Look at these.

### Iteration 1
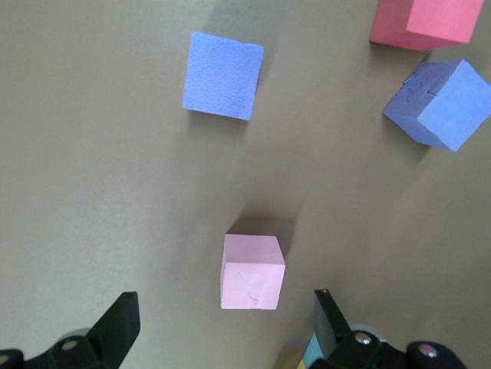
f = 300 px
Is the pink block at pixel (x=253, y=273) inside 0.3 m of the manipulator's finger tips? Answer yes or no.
Yes.


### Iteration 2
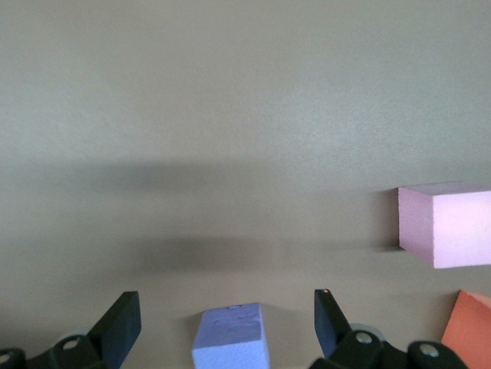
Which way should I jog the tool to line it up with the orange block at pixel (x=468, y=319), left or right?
Right.

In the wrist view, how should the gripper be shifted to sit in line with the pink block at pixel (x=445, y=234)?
0.169 m right, 0.012 m up.


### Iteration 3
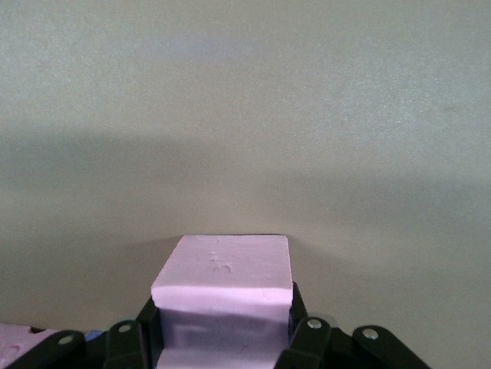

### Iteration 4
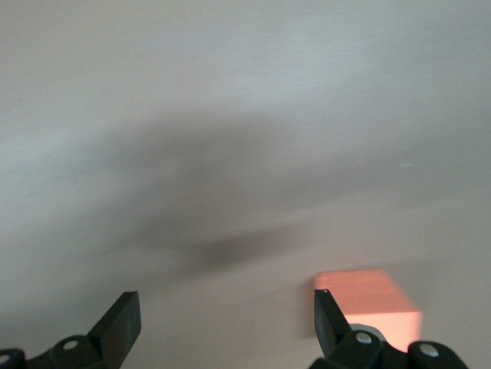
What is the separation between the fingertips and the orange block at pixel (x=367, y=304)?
0.130 m.


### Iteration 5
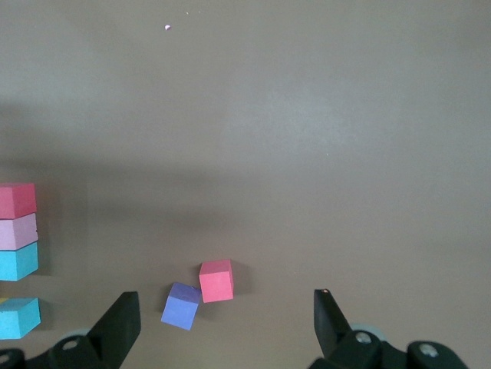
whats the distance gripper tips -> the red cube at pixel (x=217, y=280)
0.431 m.

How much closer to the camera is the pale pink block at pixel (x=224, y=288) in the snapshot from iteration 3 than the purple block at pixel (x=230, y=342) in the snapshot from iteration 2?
0.126 m.

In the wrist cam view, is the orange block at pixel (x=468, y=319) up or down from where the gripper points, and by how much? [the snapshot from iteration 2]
0.080 m down.

